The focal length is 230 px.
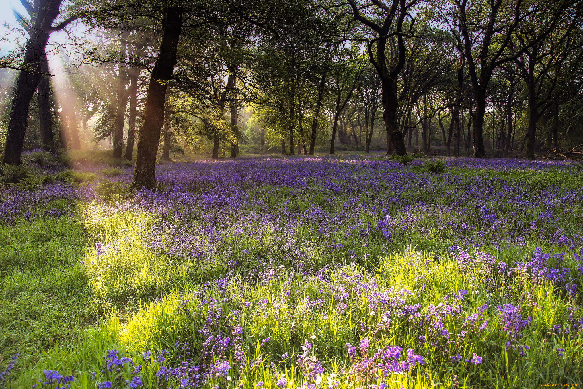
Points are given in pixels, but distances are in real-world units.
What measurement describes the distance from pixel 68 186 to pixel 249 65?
28.2 feet

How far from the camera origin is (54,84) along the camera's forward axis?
26906 millimetres

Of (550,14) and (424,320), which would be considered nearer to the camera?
(424,320)

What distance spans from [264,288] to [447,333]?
1.70m

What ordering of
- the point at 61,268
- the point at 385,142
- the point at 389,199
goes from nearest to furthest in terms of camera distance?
the point at 61,268 < the point at 389,199 < the point at 385,142

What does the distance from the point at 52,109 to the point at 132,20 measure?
33966 millimetres

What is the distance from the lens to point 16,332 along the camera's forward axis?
2.27m

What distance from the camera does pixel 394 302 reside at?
2053mm

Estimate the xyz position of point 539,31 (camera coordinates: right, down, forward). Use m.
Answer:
(20.07, -13.14, 18.91)

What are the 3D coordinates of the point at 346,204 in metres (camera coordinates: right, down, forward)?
(1.31, 0.24, 5.58)

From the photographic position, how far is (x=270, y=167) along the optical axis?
1245 cm

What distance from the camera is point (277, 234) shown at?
163 inches

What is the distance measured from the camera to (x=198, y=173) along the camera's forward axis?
1135 centimetres

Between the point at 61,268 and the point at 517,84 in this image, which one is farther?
the point at 517,84

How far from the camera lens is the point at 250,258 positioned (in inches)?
138

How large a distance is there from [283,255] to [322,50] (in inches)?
459

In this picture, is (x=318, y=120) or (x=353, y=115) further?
(x=353, y=115)

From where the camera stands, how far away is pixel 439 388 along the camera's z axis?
1491 mm

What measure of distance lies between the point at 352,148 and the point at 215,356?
5916 cm

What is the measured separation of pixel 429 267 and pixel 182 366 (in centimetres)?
271

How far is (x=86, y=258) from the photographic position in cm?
355

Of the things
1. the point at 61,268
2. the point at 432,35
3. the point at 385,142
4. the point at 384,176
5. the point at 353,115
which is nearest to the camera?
the point at 61,268

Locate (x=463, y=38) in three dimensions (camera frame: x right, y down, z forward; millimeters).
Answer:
(14150, -12760, 19203)
